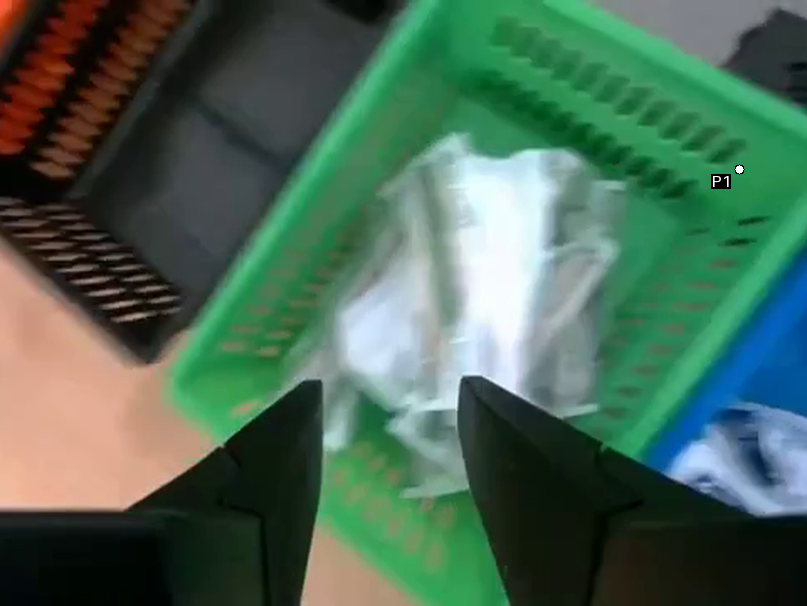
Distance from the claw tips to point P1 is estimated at 0.118 m.
